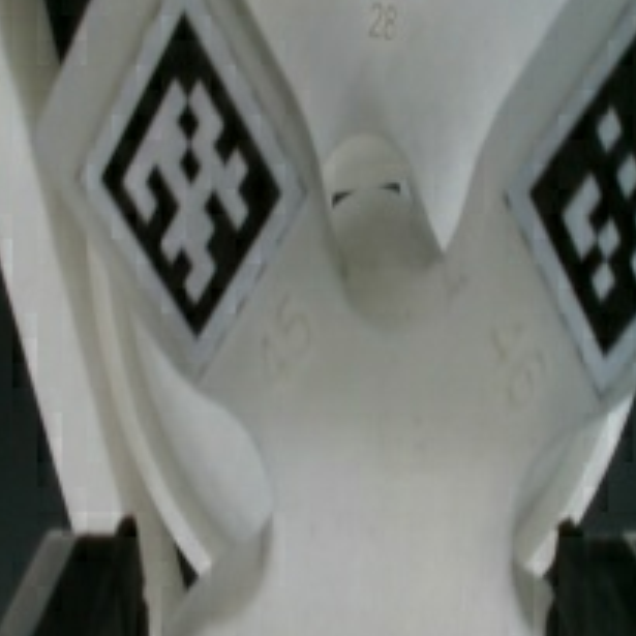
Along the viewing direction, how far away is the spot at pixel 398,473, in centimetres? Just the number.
7.9
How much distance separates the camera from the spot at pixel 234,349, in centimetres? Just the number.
7.6
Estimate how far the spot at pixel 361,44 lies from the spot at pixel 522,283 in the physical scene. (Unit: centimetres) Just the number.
11.0
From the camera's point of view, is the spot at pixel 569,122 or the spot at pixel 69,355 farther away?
spot at pixel 69,355
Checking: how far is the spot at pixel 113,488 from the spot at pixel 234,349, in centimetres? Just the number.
12.9
